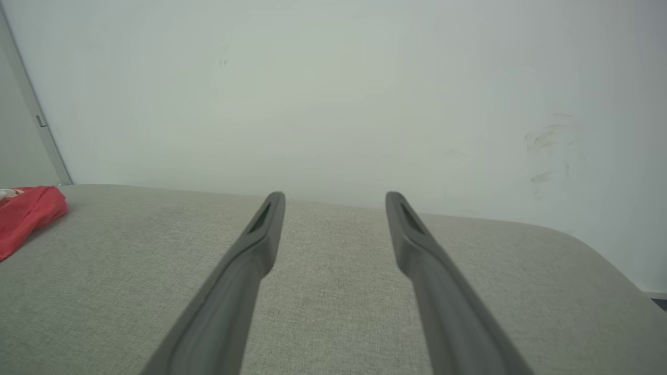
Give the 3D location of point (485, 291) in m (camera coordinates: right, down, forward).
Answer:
(0.174, 0.122, 0.282)

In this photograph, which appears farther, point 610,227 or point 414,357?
point 610,227

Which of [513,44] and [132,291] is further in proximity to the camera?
[513,44]

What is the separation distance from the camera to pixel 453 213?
642 millimetres

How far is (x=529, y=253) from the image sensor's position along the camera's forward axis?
35.3 cm

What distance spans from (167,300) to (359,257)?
0.221m

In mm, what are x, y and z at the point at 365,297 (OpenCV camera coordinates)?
(36, 122, 271)

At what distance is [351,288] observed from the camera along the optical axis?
0.922ft

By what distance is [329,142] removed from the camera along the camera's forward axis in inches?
24.47

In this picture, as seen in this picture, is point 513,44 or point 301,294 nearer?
point 301,294

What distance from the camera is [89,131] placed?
73.5 centimetres

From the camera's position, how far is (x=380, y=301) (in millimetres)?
267

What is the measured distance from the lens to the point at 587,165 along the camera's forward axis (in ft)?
1.772

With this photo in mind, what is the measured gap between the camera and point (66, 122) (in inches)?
28.99

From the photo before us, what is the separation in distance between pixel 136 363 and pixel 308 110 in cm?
52.4

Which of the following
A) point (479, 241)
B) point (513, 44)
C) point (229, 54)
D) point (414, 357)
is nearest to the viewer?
point (414, 357)

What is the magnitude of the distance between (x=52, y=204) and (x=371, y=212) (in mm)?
531

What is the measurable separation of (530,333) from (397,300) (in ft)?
0.421

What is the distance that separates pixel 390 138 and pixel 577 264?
0.395 m

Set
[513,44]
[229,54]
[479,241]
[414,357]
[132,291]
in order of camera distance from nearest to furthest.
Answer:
[414,357], [132,291], [479,241], [513,44], [229,54]

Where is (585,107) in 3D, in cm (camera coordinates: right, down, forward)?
(52.1, -15.8, 49.5)

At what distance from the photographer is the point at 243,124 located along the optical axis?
641 millimetres

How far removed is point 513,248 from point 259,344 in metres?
0.361
